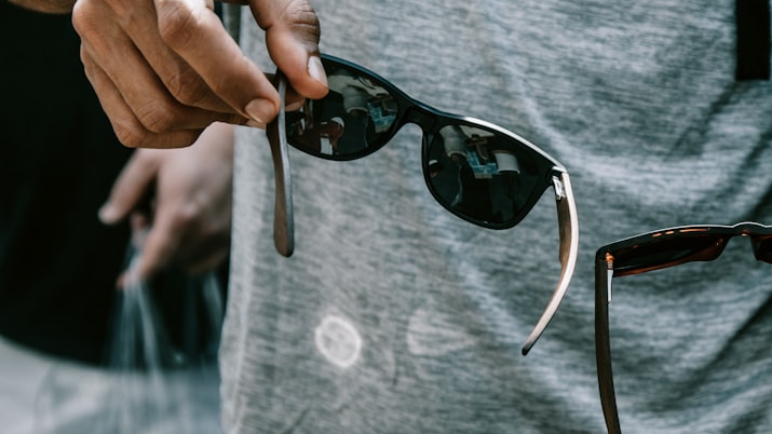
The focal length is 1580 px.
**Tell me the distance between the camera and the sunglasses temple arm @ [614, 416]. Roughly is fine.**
0.70 m

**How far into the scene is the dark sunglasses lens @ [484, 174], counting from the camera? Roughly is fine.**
0.76 m

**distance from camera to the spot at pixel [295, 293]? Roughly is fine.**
0.90 m

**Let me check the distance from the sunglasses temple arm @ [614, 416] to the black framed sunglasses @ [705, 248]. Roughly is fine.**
0.09 m

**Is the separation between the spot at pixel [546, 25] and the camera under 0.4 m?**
no

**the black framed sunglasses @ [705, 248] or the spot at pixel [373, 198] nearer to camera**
the black framed sunglasses @ [705, 248]

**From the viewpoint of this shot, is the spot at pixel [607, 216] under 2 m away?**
yes

